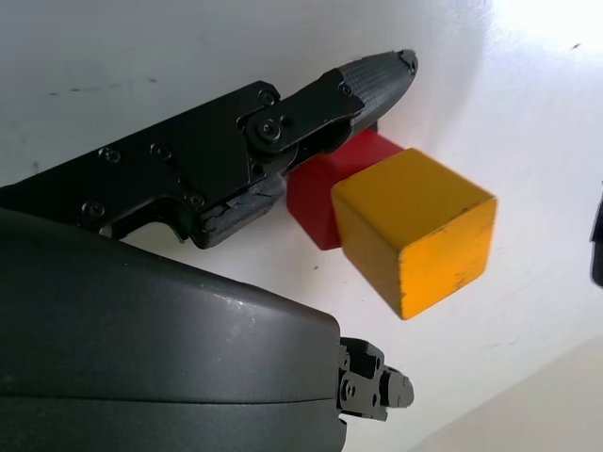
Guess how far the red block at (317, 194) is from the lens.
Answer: 0.177 meters.
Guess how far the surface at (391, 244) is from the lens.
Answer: 0.132 meters.
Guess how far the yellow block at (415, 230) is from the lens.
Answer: 0.132 meters.
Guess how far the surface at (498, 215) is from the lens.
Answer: 0.333 meters.
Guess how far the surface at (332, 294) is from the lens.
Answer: 0.287 meters.
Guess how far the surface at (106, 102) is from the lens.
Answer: 0.149 meters.
